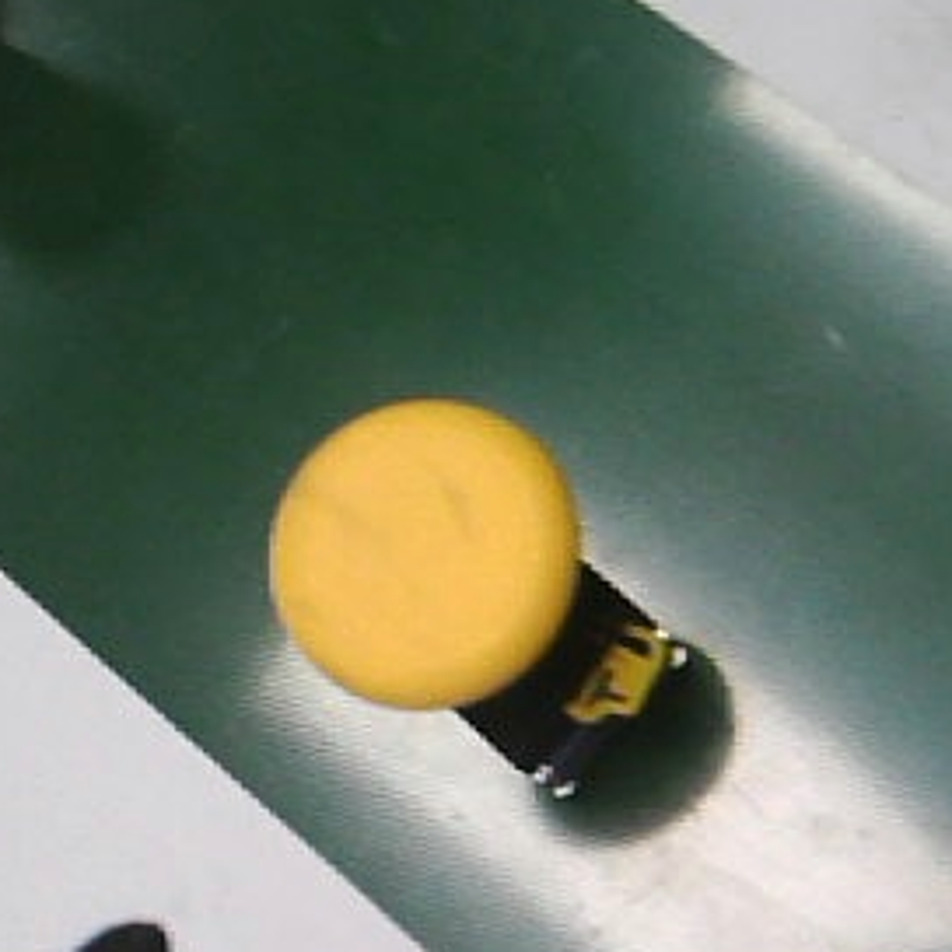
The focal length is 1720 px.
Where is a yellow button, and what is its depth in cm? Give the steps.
Position in the image: (421, 533)
Edge pixels: (357, 692), (496, 413)
Span in pixels = sqrt((496 - 357)^2 + (692 - 413)^2) = 312 px
True span ≈ 3.0 cm
Distance = focal length * true span / span in pixels = 1720 * 3.0 / 312 = 16.5 cm
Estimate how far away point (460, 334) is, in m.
0.294
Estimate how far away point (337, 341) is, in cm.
29.7
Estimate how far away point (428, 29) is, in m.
0.310
